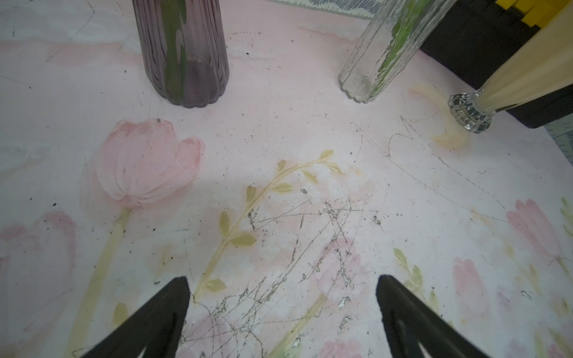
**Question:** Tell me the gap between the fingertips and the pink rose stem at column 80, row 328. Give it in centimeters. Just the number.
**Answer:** 20.1

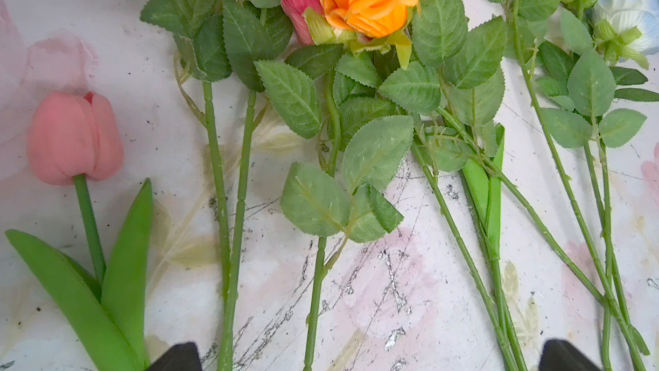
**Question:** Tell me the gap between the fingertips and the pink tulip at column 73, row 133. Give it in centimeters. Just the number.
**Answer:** 16.7

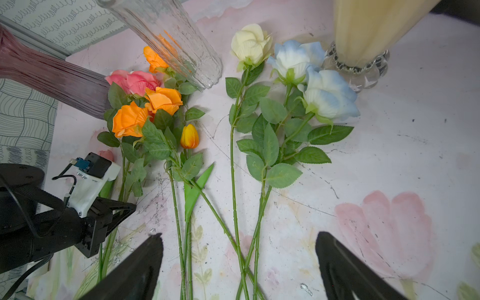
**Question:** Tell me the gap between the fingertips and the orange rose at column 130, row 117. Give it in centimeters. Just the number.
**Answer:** 30.1

